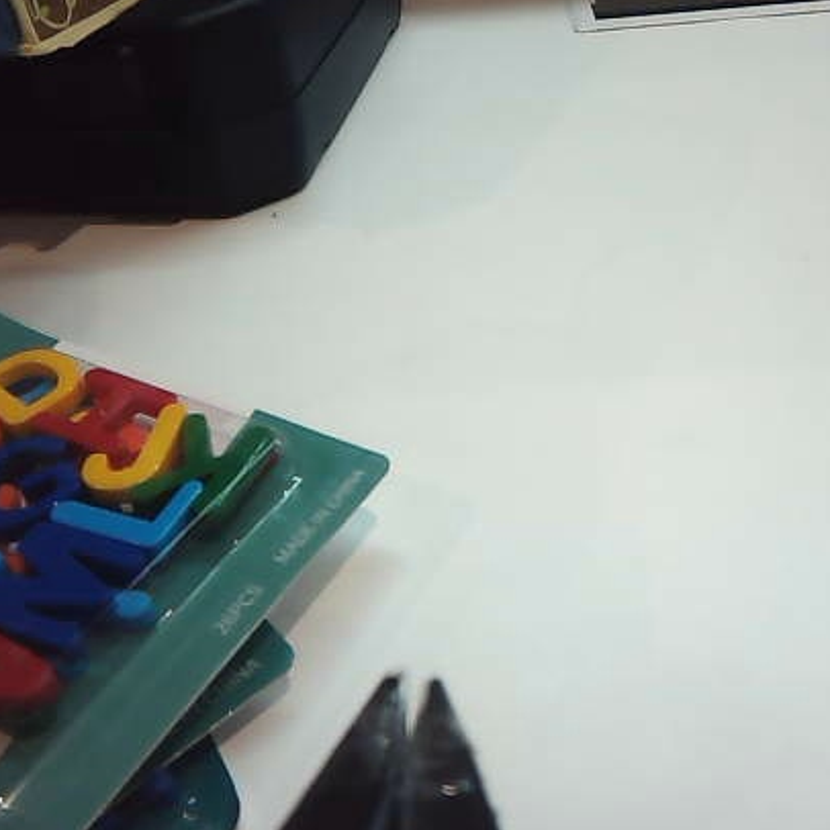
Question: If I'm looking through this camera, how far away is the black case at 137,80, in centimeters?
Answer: 37.3

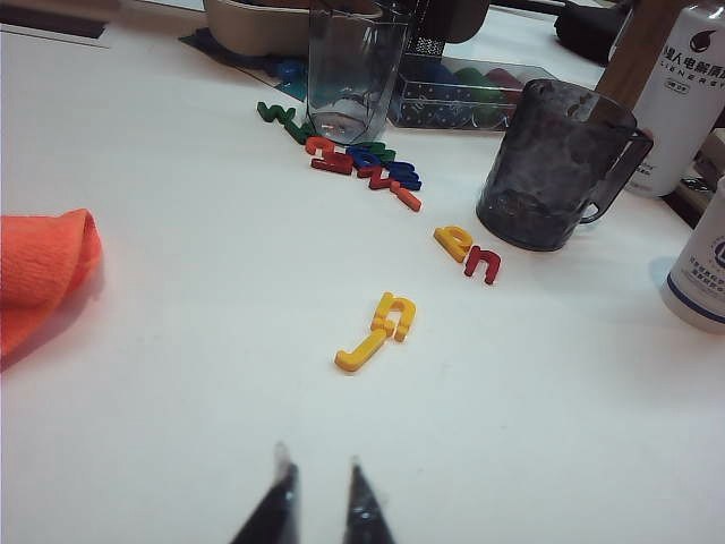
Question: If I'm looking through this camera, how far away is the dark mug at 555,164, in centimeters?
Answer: 33.2

